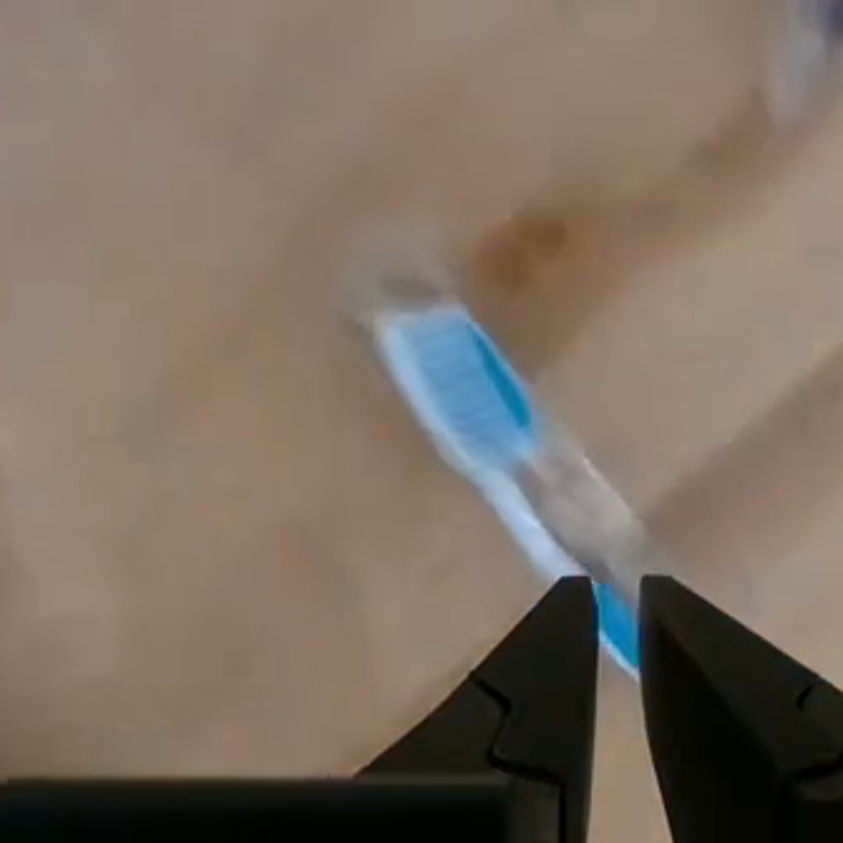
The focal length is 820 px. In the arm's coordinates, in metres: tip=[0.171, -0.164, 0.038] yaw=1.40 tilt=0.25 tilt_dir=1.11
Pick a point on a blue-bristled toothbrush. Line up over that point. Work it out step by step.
Blue-bristled toothbrush: pixel (572, 527)
Going straight down, the gripper lands at: (533, 465)
Gap right in the image ≈ 0.007 m
Gap up in the image ≈ -0.014 m
Image right, in the arm's axes = (cos(yaw), sin(yaw)) = (cos(1.40), sin(1.40)) = (0.170, 0.985)
Image up, in the arm's axes = (-sin(yaw), cos(yaw)) = (-0.985, 0.170)
Move = gap right × image right + gap up × image up = 0.007 × (0.170, 0.985) + (-0.014) × (-0.985, 0.170) = (0.015, 0.005) m
Target = tip + move = (0.171, -0.164) + (0.015, 0.005) = (0.186, -0.159) m
Length of the move = √(0.015² + 0.005²) = 0.016 m
Lined up before moving (within 0.02 m)? 0.016 < 0.02, so yes
